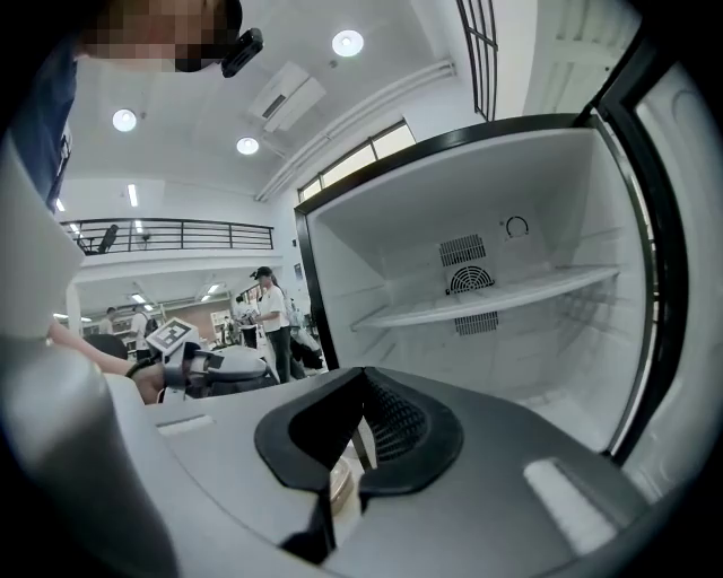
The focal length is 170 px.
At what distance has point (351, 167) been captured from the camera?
11.476 ft

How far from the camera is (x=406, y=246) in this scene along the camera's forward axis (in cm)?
34.9

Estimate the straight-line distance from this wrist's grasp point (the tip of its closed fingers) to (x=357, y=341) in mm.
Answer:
129

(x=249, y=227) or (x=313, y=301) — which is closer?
(x=313, y=301)

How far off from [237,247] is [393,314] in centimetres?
496.5

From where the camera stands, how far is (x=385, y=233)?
0.306m

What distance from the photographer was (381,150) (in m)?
3.069

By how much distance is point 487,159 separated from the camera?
0.422ft

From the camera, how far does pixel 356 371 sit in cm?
9.8

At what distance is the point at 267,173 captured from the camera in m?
4.073

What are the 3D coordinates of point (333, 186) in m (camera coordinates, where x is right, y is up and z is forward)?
(-0.036, 0.117, 0.183)

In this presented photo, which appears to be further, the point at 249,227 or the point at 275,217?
the point at 275,217

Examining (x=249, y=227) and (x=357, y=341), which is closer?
(x=357, y=341)

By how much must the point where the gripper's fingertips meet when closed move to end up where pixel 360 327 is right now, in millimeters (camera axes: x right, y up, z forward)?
(3, -4, 121)

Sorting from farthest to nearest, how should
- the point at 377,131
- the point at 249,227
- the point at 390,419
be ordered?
the point at 249,227 > the point at 377,131 > the point at 390,419

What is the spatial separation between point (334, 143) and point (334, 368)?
4554mm

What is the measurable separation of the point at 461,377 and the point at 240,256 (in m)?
5.035

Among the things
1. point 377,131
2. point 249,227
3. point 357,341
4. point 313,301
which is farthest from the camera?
point 249,227

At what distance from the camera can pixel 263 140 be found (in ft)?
9.488

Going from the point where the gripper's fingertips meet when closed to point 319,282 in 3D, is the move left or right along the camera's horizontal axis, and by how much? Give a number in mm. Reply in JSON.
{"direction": "left", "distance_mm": 47}

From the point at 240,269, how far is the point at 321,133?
151.79 inches

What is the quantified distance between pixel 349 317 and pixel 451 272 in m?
0.221

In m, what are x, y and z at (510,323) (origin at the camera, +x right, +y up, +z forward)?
(0.288, -0.074, 0.273)

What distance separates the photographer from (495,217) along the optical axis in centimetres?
26.6

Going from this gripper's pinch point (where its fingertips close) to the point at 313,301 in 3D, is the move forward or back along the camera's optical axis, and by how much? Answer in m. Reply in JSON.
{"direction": "forward", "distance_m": 0.100}

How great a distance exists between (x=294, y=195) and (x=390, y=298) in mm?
5095

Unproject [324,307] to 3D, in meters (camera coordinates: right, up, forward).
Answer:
(-0.047, -0.026, 0.200)
